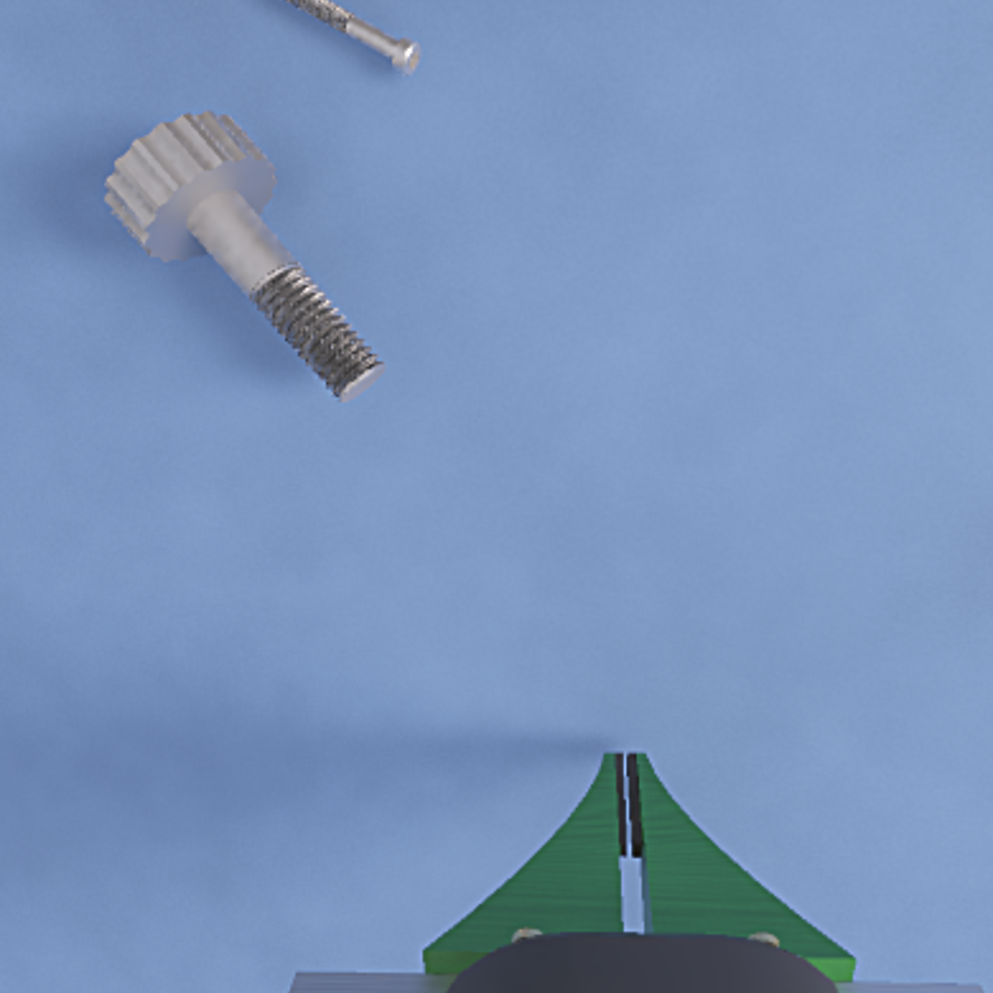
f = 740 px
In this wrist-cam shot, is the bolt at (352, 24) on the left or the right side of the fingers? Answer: To center on the bolt at (352, 24), the arm must translate left.
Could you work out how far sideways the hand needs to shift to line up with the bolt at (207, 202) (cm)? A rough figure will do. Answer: With respect to the gripper tips, the lateral displacement of the bolt at (207, 202) is 8 cm to the left.
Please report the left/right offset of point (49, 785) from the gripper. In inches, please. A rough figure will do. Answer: The TCP must translate sideways to align with point (49, 785), by 6 in to the left.
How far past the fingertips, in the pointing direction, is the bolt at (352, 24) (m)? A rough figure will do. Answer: In the pointing direction, the distance still to close between the jaws and the bolt at (352, 24) is 0.03 m.
